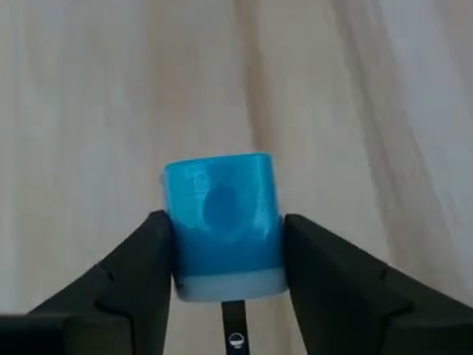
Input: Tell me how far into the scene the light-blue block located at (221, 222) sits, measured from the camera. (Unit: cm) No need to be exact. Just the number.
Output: 9
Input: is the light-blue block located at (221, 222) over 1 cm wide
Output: yes
